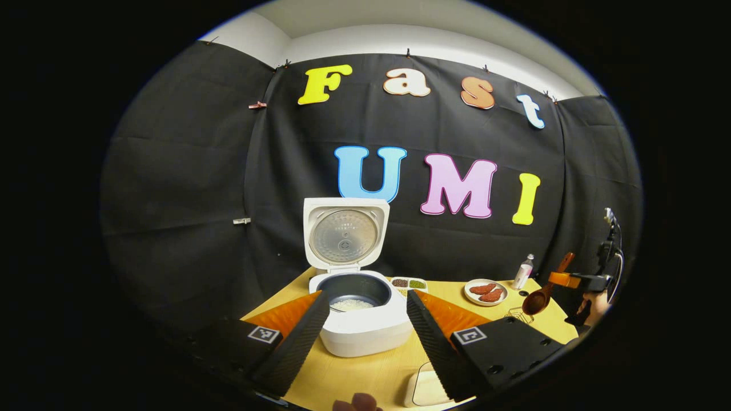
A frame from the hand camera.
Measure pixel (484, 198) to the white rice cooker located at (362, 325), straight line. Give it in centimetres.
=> 75.8 centimetres.
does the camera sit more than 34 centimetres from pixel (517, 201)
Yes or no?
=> Yes.
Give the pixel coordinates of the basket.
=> Basket not found.
